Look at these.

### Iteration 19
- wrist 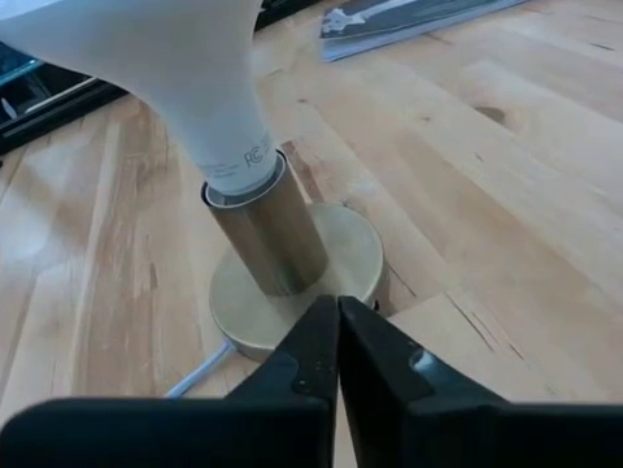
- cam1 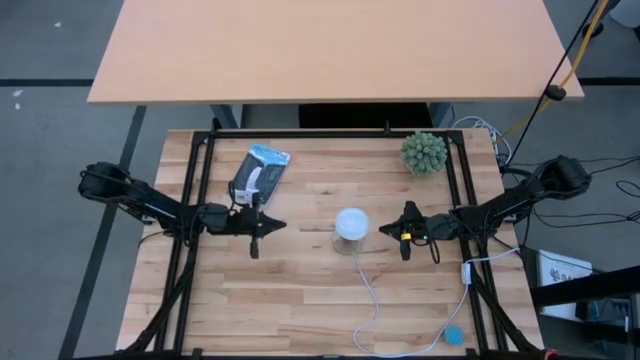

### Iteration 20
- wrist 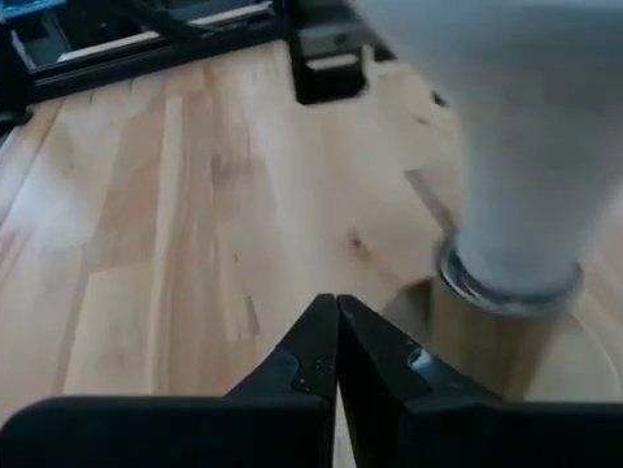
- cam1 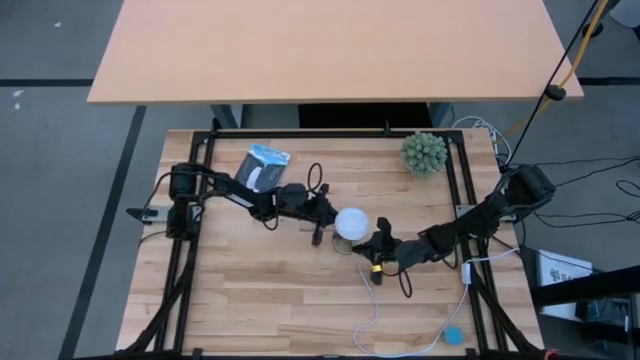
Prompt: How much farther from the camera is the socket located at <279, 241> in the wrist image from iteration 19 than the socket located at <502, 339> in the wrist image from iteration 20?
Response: 2.3 inches.

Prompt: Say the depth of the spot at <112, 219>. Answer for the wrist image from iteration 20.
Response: 12.1 inches.

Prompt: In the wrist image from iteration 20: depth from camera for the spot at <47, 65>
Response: 20.9 inches.

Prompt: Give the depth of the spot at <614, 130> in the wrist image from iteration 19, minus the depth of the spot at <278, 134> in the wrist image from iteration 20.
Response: -4.6 inches.

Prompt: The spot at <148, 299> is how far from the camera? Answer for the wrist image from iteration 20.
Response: 9.6 inches.

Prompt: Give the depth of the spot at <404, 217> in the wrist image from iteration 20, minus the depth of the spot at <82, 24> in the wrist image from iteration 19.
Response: 6.5 inches.

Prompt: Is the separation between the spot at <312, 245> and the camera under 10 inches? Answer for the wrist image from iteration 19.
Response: Yes.

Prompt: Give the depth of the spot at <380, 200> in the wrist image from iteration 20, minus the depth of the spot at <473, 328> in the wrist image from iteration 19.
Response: 3.6 inches.

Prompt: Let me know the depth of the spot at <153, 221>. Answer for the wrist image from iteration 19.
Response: 12.9 inches.

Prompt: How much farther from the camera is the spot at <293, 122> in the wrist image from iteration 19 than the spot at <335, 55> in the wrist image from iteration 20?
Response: 7.5 inches.

